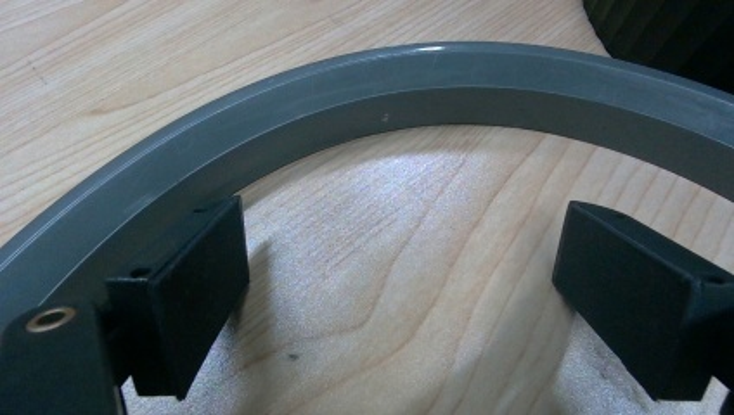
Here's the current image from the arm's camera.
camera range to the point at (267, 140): 10 cm.
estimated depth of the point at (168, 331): 6 cm.
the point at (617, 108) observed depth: 11 cm.
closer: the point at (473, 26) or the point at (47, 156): The point at (47, 156).
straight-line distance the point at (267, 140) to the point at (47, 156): 7 cm.
